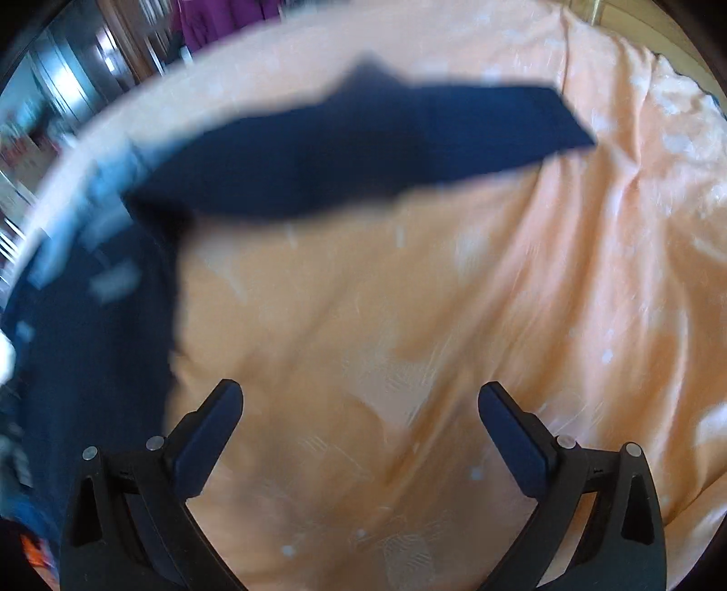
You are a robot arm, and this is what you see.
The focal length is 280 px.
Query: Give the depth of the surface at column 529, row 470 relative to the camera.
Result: 6.2 cm
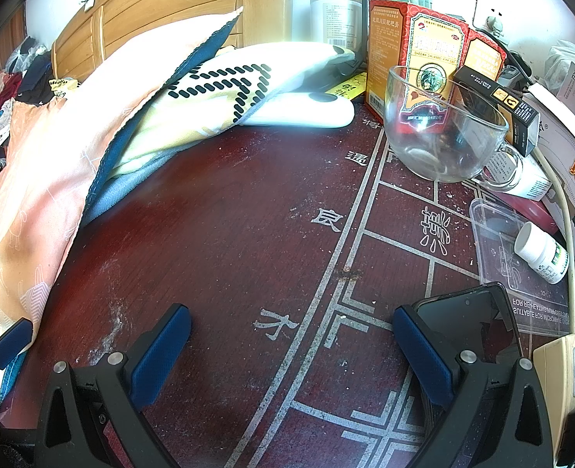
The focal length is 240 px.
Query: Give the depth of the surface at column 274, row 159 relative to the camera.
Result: 20.6 cm
